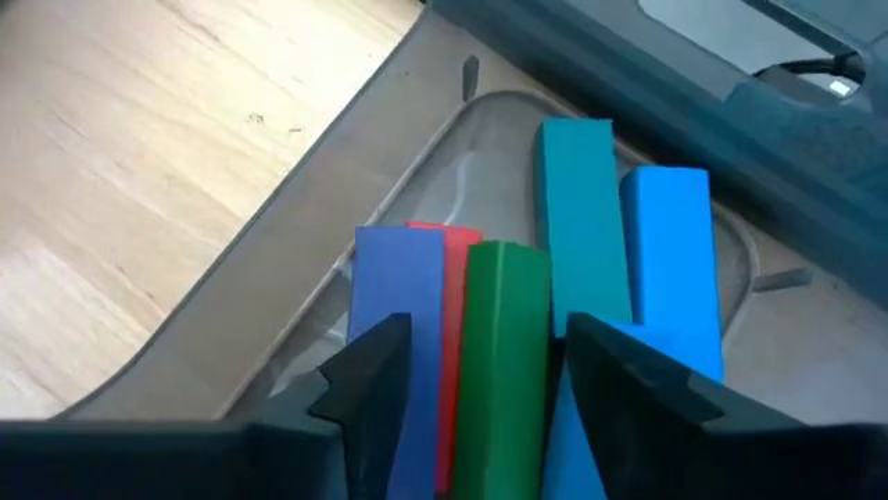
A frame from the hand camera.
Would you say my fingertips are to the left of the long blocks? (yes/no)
yes
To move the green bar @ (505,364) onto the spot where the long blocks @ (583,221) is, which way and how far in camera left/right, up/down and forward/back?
right 2.7cm / up 3.7cm / forward 2.7cm
